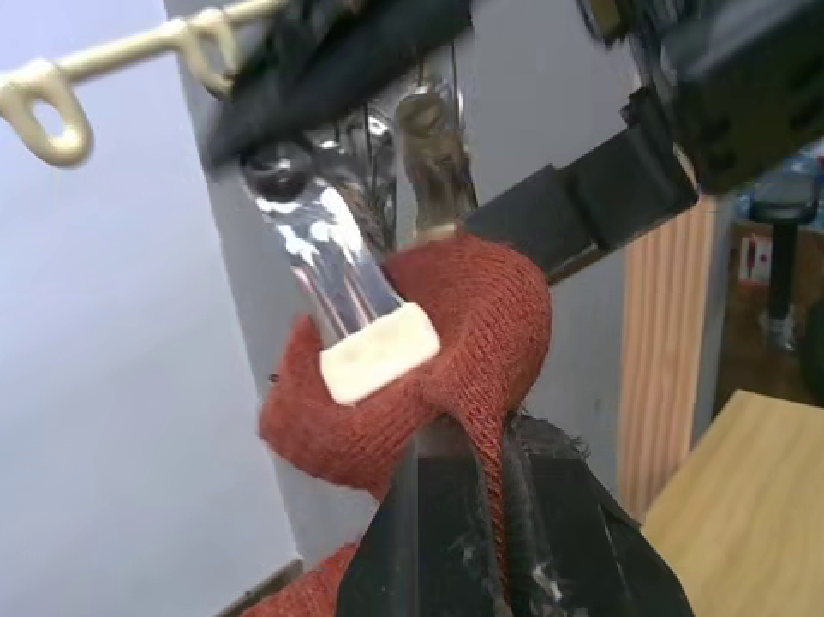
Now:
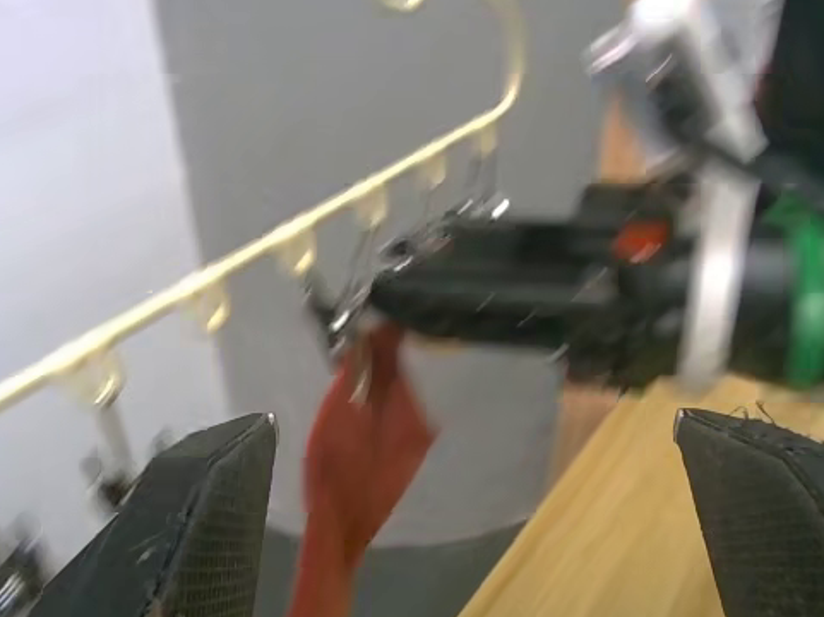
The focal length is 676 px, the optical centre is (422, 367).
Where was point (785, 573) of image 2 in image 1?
on the gripper
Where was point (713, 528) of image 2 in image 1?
on the gripper
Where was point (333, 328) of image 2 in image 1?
moved
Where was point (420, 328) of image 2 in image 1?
moved
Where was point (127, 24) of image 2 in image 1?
[163, 96]
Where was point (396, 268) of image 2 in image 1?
moved
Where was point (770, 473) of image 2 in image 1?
on the gripper
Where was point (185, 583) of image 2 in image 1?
on the gripper
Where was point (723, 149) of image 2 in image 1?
out of view
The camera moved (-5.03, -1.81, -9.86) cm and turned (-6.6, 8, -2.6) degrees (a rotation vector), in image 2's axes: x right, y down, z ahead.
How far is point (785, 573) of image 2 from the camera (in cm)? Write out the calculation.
In image 1: it moves with the camera, so can't triangulate
Estimated depth: about 7.5 cm
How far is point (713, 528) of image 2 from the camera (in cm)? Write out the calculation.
In image 1: it moves with the camera, so can't triangulate
Estimated depth: about 9.6 cm
